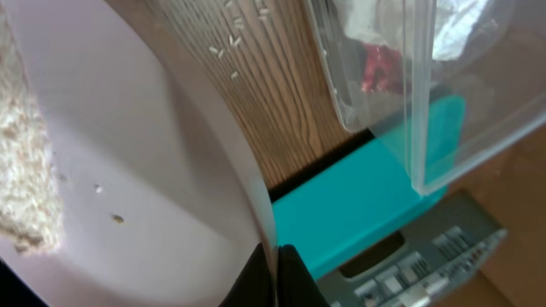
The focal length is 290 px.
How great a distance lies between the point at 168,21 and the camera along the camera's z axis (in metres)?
0.163

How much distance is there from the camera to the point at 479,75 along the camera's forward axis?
0.306 m

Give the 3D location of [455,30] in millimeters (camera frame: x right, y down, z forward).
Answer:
(147, -100, 227)

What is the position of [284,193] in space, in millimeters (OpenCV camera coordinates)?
(14, 46, 329)

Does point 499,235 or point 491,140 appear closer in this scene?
point 491,140

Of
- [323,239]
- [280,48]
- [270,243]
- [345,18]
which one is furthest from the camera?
[323,239]

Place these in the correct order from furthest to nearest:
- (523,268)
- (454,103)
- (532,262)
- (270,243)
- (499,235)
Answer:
(523,268), (532,262), (499,235), (454,103), (270,243)

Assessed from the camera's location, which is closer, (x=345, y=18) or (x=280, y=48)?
(x=345, y=18)

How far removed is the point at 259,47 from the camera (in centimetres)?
19.7

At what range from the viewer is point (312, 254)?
486mm

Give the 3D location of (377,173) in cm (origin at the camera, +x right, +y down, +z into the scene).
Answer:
(13.9, 2.6, 38.0)

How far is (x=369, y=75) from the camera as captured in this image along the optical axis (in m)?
0.232

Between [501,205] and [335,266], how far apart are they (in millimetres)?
477

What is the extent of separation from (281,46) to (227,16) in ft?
0.147

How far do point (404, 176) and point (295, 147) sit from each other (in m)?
0.230

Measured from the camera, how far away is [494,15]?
25.7 cm

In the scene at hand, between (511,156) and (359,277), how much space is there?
399 millimetres

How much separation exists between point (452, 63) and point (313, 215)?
0.240 m

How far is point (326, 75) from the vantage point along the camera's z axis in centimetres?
22.6

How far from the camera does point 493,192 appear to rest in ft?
2.267

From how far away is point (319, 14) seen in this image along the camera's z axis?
0.193m

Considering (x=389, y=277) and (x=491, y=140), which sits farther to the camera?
(x=389, y=277)

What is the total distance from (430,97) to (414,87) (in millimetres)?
202
